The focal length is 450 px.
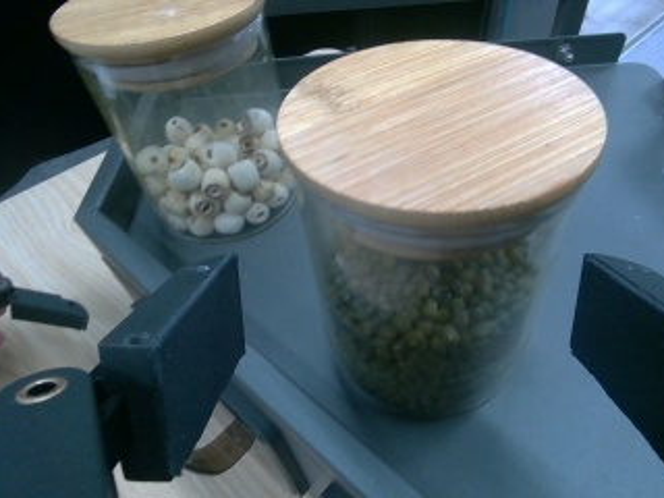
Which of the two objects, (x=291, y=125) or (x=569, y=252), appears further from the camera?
(x=569, y=252)

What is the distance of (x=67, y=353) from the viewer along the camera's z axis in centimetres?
30.8

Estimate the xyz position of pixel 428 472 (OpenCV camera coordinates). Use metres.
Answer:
(0.026, 0.061, 0.121)

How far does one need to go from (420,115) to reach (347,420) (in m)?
0.09

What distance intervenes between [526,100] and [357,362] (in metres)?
0.08

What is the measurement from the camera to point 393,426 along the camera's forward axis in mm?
130

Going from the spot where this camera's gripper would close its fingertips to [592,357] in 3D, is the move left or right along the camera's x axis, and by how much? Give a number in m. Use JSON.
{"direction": "right", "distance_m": 0.033}

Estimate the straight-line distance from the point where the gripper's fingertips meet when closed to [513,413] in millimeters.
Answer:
57

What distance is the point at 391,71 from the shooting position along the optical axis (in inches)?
3.97

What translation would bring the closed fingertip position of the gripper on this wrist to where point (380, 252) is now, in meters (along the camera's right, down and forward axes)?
(-0.009, -0.006, -0.028)

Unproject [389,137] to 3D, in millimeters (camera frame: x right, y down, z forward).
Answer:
(11, -21, 83)

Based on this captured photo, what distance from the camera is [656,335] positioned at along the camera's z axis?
6.7 centimetres

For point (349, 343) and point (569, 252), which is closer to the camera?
point (349, 343)

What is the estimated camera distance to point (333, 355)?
14.6 cm

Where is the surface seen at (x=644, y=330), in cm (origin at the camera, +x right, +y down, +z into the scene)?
(5.2, 1.4, 7.0)

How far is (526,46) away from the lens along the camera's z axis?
0.24 m

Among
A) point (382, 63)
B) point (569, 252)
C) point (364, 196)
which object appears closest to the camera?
point (364, 196)

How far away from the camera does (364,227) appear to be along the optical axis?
0.260 ft

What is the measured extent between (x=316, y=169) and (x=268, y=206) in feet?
0.36

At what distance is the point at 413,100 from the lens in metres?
0.09

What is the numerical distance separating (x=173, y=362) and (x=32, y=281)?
0.35m

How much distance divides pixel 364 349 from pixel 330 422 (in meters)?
0.02

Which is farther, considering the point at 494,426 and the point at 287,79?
the point at 287,79

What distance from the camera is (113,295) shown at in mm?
338

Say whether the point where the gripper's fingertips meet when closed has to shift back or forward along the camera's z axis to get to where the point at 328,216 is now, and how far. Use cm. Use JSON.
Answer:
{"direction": "back", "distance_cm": 2.7}

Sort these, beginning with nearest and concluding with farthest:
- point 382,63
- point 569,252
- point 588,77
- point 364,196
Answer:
point 364,196
point 382,63
point 569,252
point 588,77
